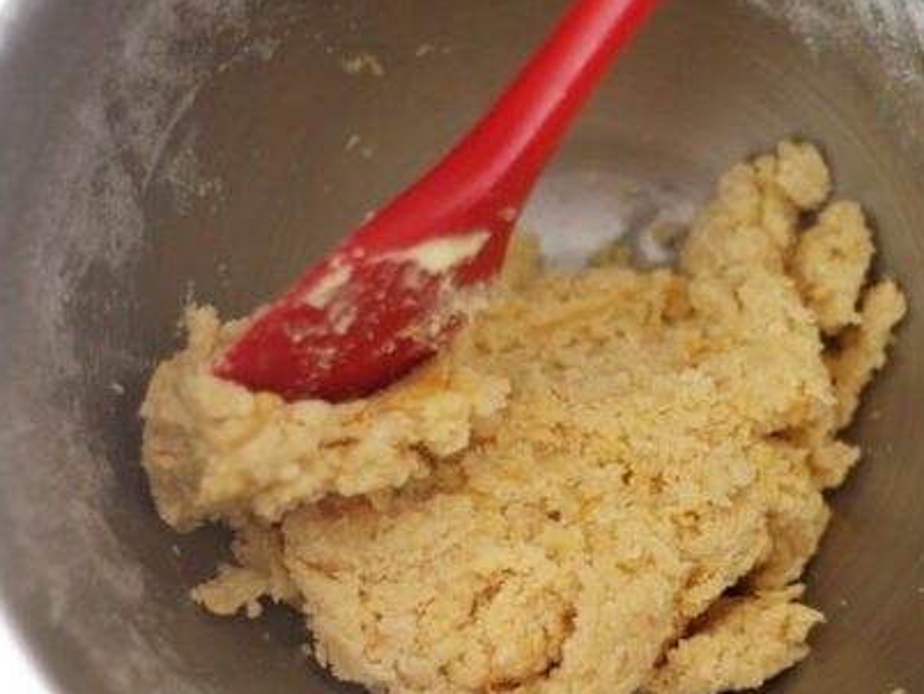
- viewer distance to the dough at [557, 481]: 375 mm
